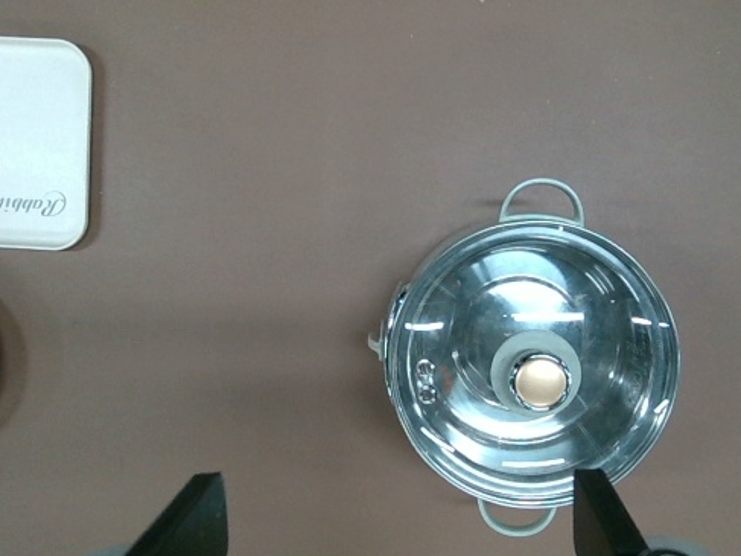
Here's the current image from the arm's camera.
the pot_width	0.239 meters.
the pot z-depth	0.453 meters.
